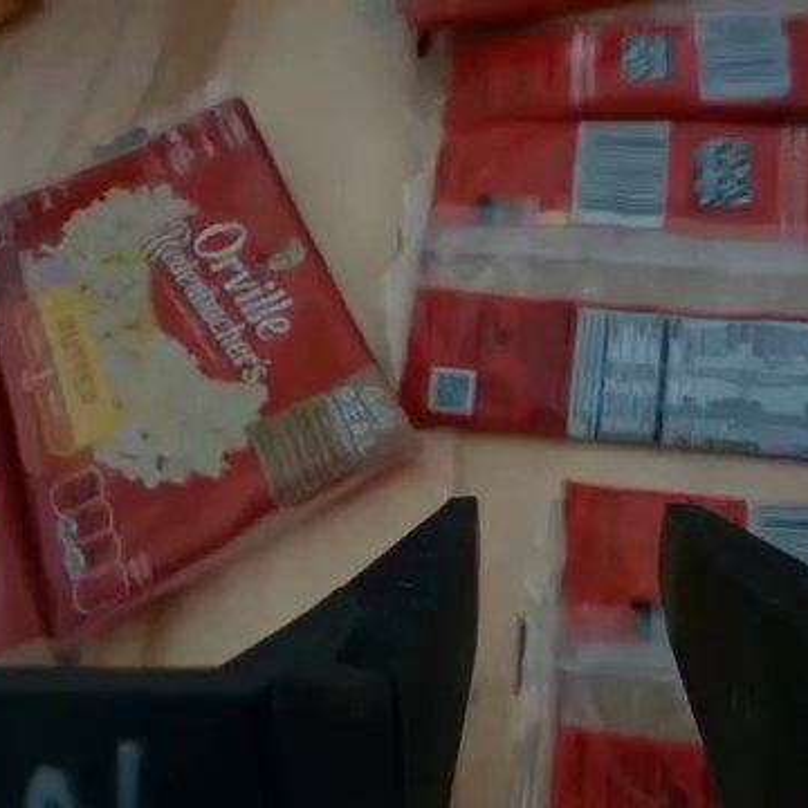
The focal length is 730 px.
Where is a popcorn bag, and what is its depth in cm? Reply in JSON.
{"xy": [207, 414], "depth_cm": 20.9}
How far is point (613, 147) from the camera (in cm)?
23.6
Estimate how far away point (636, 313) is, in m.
0.22
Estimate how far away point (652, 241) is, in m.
0.23
